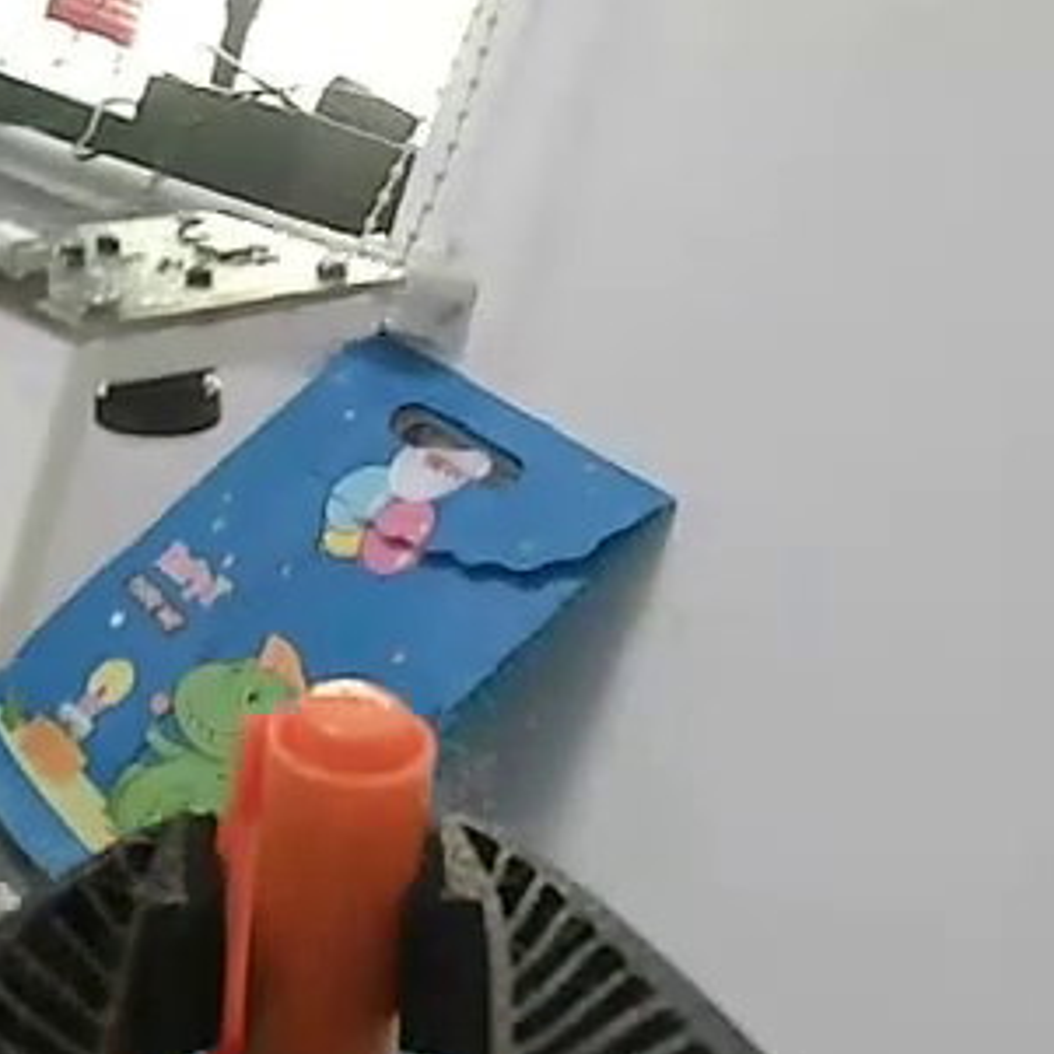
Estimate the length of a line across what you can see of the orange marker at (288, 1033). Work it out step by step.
True size ~ 1.4 cm
Edges: (224, 1024), (394, 1049)
Apparent size = sqrt((394 - 224)**2 + (1049 - 1024)**2) = 172 px
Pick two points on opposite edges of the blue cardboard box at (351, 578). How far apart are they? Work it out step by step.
True size ~ 26.1 cm
Edges: (38, 864), (530, 416)
Apparent size = sqrt((530 - 38)**2 + (864 - 416)**2) = 665 px
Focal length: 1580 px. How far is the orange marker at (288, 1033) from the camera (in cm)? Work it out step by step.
Distance from the camera = focal length * true size / apparent size = 1580 * 1.4 / 172 = 12.9 cm
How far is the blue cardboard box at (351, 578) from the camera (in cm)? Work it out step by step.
Distance from the camera = focal length * true size / apparent size = 1580 * 26.1 / 665 = 62.0 cm
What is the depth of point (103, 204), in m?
0.870
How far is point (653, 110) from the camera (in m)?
0.628
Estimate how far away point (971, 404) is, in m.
0.522
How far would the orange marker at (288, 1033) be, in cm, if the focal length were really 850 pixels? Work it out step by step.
Distance from the camera = focal length * true size / apparent size = 850 * 1.4 / 172 = 6.9 cm
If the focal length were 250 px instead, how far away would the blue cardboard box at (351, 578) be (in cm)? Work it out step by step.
Distance from the camera = focal length * true size / apparent size = 250 * 26.1 / 665 = 9.8 cm
